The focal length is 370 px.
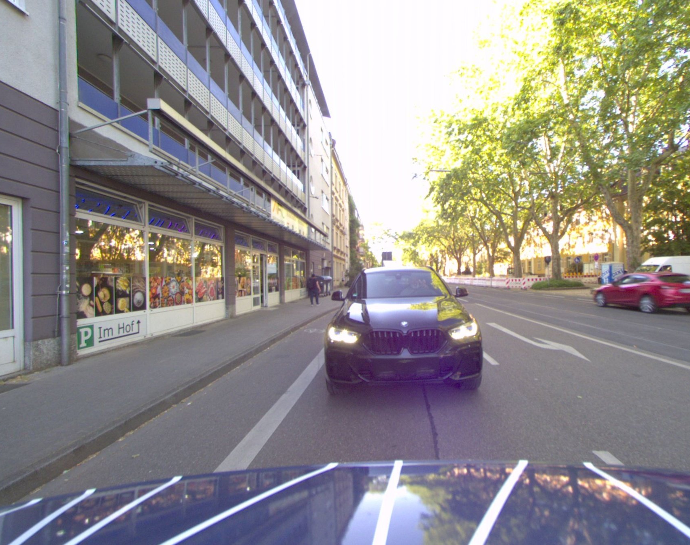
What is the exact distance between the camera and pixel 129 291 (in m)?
8.17

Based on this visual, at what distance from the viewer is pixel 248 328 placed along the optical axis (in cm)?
1133

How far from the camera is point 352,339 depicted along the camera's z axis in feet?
13.8

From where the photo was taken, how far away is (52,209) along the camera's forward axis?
622 cm

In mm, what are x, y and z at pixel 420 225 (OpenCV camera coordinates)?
(16242, -9569, 74094)

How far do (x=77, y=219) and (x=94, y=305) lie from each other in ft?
4.89

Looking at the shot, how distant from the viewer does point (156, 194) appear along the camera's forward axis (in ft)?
26.1

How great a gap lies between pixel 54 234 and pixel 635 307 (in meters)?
16.0

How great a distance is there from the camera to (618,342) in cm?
737

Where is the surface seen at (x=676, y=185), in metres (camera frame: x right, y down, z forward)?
(28.62, -7.52, 27.77)

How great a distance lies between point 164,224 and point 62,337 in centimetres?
446

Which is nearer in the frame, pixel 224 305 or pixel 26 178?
pixel 26 178

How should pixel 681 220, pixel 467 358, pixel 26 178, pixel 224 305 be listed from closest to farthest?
pixel 467 358 → pixel 26 178 → pixel 224 305 → pixel 681 220

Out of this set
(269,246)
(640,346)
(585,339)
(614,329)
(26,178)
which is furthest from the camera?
(269,246)

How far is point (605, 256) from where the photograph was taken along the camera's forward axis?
41420 mm

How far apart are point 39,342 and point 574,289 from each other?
113 ft

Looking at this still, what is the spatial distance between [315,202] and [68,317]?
888 inches

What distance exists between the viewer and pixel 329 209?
3617 centimetres

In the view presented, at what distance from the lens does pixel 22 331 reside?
5839 mm

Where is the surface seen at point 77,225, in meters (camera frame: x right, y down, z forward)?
(-4.34, -0.77, 6.93)

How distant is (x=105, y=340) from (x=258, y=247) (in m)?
10.7

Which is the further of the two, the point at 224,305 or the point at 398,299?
the point at 224,305
